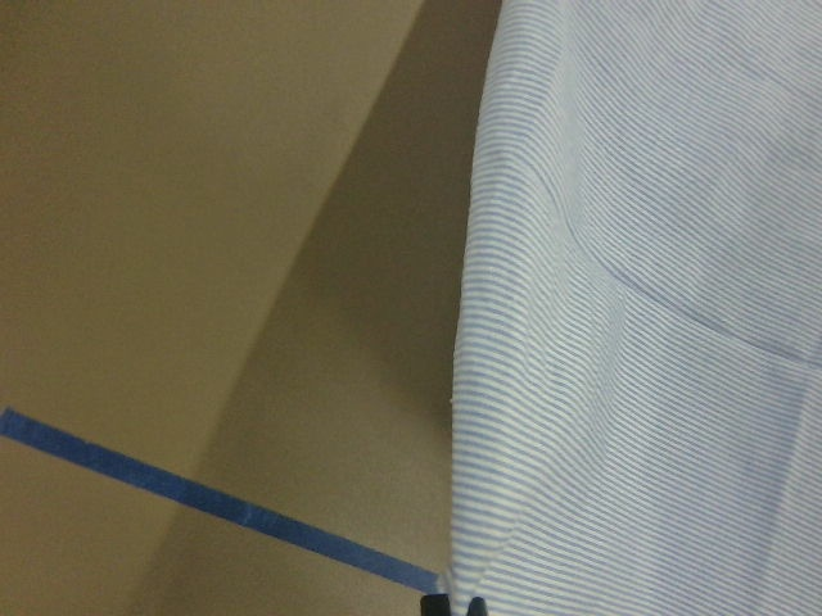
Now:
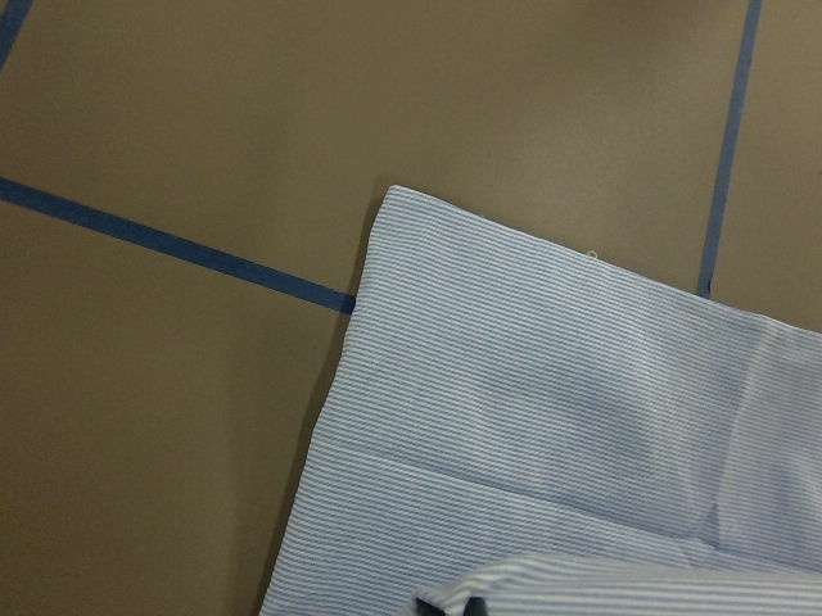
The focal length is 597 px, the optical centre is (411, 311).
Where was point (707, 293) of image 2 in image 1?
out of view
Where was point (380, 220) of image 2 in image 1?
out of view
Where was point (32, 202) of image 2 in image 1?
out of view
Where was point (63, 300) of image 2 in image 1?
out of view
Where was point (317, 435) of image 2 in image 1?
out of view
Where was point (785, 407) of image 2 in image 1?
out of view
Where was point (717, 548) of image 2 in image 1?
out of view
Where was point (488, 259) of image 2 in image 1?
out of view
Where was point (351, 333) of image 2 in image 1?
out of view
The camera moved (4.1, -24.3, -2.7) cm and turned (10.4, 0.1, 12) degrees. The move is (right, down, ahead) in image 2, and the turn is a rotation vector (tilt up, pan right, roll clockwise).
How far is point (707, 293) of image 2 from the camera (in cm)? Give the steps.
Match in image 1: out of view, so can't triangulate
Depth ≈ 36.3 cm
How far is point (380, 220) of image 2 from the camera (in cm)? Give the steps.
Match in image 1: out of view, so can't triangulate
Depth ≈ 31.5 cm
